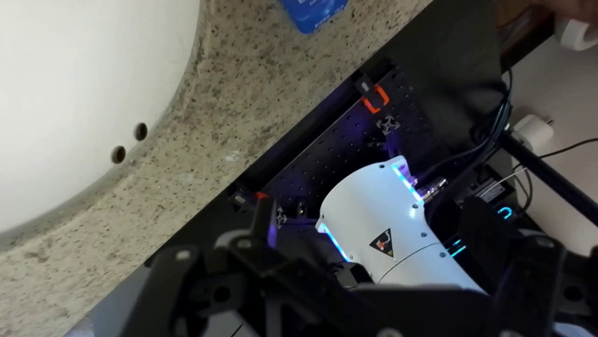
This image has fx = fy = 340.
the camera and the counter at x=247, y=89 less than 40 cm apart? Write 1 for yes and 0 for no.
1

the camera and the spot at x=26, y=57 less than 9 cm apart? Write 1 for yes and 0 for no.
0

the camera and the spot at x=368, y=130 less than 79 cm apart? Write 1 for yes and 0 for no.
1

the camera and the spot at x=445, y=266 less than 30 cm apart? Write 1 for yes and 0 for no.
0

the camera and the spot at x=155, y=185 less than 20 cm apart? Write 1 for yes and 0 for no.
0

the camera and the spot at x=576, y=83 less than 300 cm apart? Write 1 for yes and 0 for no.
1

